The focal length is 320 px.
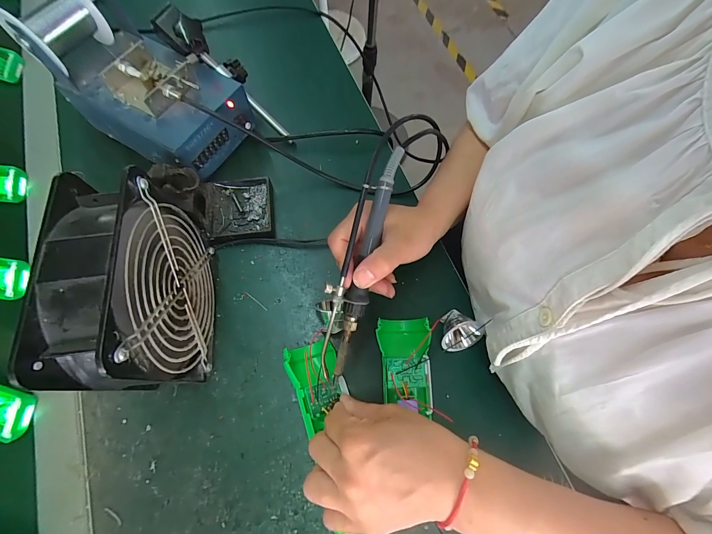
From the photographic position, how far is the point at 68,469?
0.276 metres

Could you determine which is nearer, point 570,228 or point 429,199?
point 570,228

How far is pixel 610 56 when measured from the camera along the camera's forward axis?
0.176 meters

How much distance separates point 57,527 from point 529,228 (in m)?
0.439

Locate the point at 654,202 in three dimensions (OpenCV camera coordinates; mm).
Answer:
(159, -34, 172)

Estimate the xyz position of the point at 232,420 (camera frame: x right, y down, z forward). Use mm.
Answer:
(-114, 142, 299)

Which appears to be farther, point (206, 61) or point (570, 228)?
point (206, 61)

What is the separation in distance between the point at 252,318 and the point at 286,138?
22.2 centimetres

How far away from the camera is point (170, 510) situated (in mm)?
272

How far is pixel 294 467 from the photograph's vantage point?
28.8 cm

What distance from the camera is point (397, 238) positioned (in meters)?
0.270

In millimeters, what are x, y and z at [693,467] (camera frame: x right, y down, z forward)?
(173, 103, 164)

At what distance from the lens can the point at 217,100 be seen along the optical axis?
33.6cm

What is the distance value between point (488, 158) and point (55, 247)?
1.059ft

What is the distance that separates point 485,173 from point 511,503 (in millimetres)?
245

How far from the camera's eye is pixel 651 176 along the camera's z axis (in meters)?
0.169

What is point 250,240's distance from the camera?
355 millimetres

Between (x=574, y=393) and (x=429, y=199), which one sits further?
(x=429, y=199)

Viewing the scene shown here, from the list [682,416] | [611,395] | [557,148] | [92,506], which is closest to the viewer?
[682,416]

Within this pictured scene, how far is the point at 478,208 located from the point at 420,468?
0.216 meters

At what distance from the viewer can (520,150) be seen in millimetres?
248

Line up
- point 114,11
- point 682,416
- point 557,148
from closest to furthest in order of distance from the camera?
point 682,416
point 557,148
point 114,11

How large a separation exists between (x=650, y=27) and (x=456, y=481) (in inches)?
10.64
